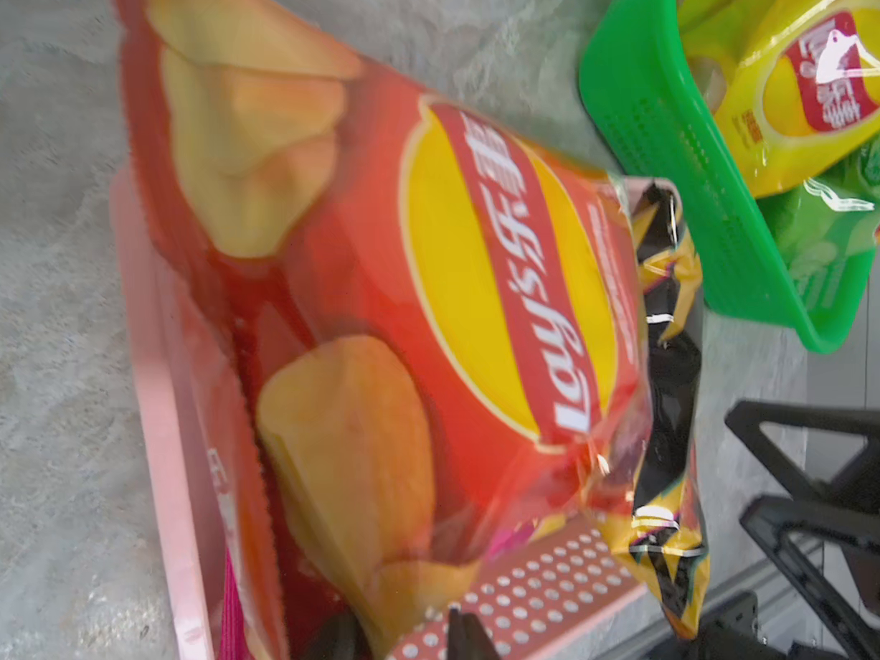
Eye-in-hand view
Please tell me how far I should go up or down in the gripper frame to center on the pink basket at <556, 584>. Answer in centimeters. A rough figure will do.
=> down 17
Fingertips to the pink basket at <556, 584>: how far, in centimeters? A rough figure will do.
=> 25
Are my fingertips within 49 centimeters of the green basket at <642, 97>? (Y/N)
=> Y.
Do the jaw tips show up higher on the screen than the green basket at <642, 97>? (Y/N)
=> N.
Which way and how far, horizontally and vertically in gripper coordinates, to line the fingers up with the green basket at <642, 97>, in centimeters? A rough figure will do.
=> right 16 / up 9
